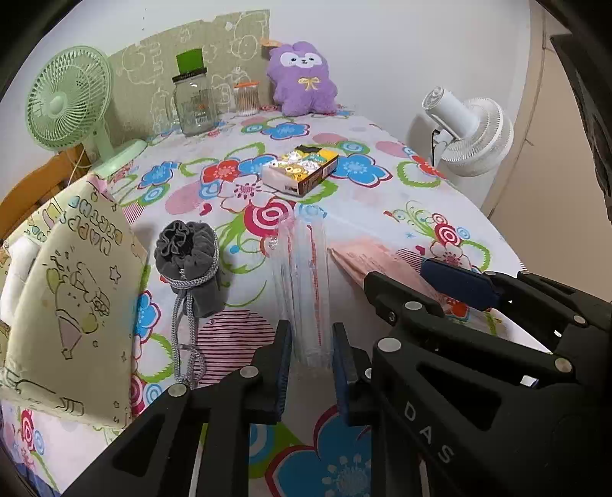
How far are the surface at (111, 244) and the surface at (408, 244) from each other (centimetres)?
23.2
How much distance lies between the surface at (437, 320) and the surface at (201, 267), point to point (centimetres)?
11.4
Who's farther from the camera here, the surface at (437, 320) or the surface at (408, 244)?
surface at (408, 244)
What's the depth of the surface at (201, 267) in this frame (centimetres)?
11.8
Nearer to camera: the surface at (364, 208), or the surface at (146, 179)?
surface at (364, 208)
Which is nearer to us in this shot, the surface at (253, 219) or the surface at (111, 244)?
surface at (111, 244)
